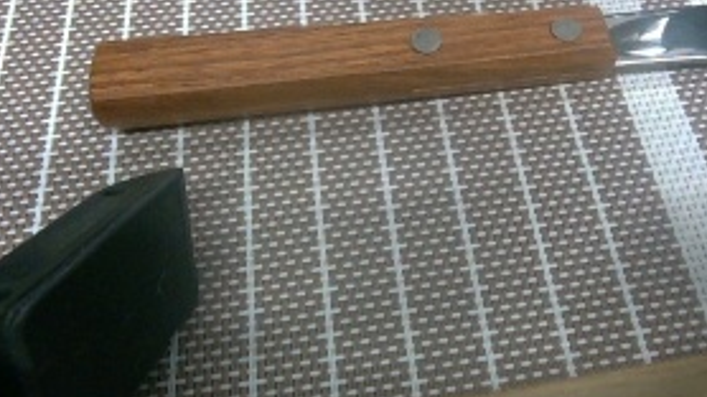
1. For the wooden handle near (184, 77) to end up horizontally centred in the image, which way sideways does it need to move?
right
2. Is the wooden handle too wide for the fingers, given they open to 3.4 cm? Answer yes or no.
no
